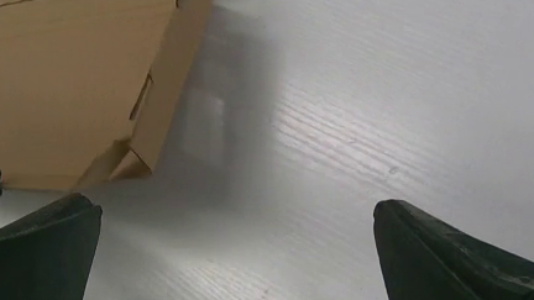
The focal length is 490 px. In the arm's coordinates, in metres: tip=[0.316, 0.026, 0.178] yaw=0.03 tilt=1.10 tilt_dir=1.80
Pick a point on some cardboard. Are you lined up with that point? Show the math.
Cardboard: pixel (61, 103)
Going straight down, the gripper lands at: (338, 224)
Offset right in the picture ≈ -0.168 m
Offset up in the picture ≈ 0.078 m
Picture right, in the arm's axes = (cos(yaw), sin(yaw)) = (cos(0.03), sin(0.03)) = (1.000, 0.030)
Picture up, in the arm's axes = (-sin(yaw), cos(yaw)) = (-0.030, 1.000)
Move = offset right * picture right + offset up * picture up = -0.168 * (1.000, 0.030) + 0.078 * (-0.030, 1.000) = (-0.170, 0.073) m
New position = tip + move = (0.316, 0.026) + (-0.170, 0.073) = (0.146, 0.099) m
Length of the move = sqrt((-0.170)^2 + 0.073^2) = 0.185 m
Lined up (within 0.02 m)? 0.185 >= 0.02, so no
